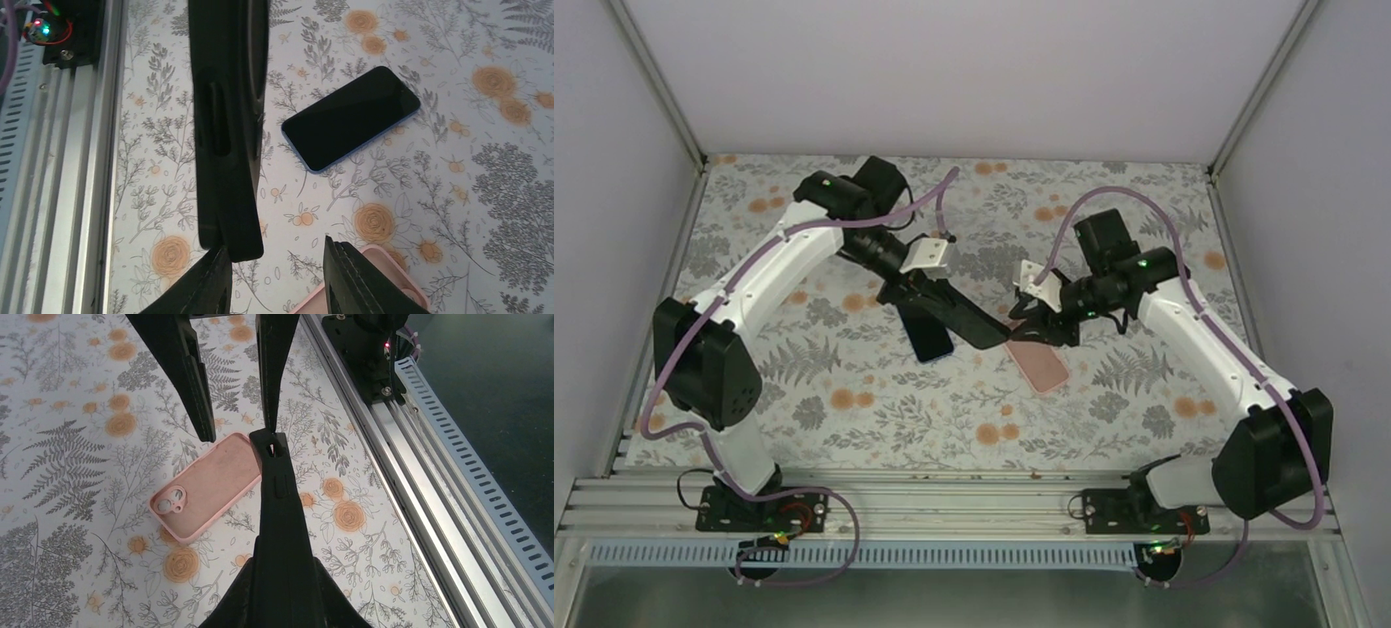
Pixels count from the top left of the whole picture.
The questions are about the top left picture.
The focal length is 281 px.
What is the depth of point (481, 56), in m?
0.334
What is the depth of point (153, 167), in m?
0.313
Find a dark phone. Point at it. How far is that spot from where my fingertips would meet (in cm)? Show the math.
Where the fingertips would meet: pixel (284, 259), depth ~ 9.5 cm
Dark phone: pixel (353, 118), depth ~ 30.9 cm
Ahead = object depth - fingertip depth = 30.9 - 9.5 = 21.4 cm
Right of the fingertips ~ 8.0 cm
Down from the fingertips ~ -8.0 cm
Distance = sqrt(ahead**2 + right**2 + down**2) = sqrt(21.4**2 + 8.0**2 + (-8.0)**2) = 24.2 cm
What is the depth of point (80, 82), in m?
0.360
